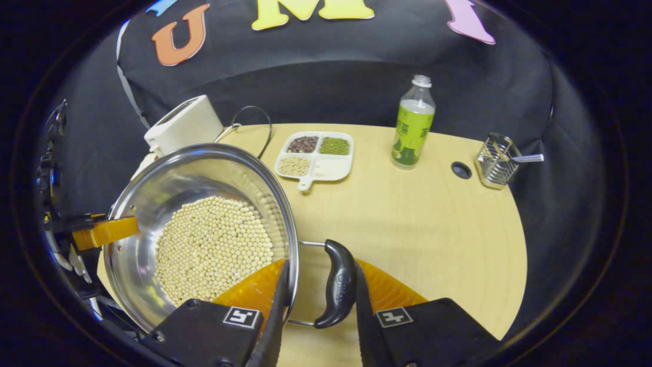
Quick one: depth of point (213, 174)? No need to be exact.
The scene depth at point (213, 174) is 0.20 m.
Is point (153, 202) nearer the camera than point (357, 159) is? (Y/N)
Y
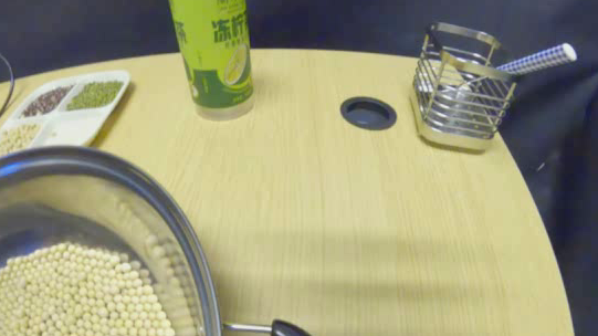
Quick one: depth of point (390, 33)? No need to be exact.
The scene depth at point (390, 33) is 0.56 m.
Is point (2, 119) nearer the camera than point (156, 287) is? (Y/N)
N
